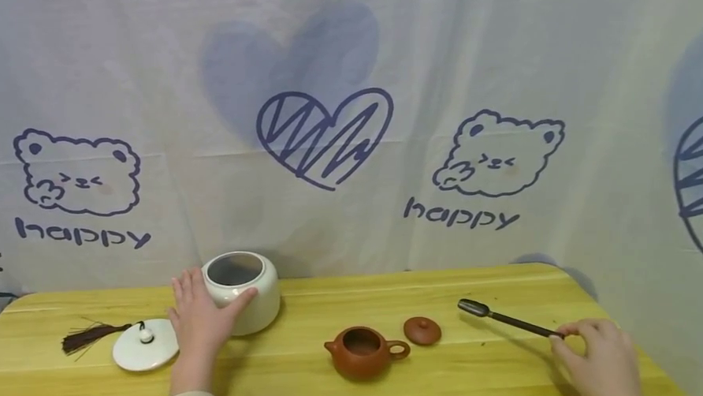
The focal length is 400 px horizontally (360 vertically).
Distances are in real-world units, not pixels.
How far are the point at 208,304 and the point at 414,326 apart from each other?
0.314 meters

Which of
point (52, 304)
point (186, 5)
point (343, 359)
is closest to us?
point (186, 5)

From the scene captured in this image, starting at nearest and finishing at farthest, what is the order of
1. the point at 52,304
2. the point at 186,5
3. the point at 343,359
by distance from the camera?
the point at 186,5, the point at 343,359, the point at 52,304

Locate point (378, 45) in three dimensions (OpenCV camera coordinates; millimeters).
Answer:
(31, -207, 514)

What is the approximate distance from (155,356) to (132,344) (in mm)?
40

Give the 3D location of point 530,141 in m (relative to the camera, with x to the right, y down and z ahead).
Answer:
(0.259, -0.089, 0.634)

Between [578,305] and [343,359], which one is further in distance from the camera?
[578,305]

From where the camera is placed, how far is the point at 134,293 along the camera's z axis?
65.2 centimetres

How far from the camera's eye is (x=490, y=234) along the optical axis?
73.3 cm

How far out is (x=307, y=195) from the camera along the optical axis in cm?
61.4

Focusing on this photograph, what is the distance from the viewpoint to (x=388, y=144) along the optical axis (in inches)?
23.39

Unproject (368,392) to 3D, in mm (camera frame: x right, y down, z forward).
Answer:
(23, 287, 516)

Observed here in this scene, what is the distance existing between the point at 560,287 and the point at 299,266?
0.457m

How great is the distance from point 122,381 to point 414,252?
523 mm

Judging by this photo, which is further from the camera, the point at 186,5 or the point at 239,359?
the point at 239,359

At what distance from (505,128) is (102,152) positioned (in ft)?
1.891

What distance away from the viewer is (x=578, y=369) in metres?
0.479

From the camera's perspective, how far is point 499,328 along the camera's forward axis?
2.067 feet

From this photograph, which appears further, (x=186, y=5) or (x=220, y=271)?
(x=220, y=271)

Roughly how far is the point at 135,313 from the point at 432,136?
1.858 ft

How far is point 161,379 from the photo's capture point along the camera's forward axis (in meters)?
0.511

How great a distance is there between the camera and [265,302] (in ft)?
1.847

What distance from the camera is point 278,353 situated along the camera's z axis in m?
0.558
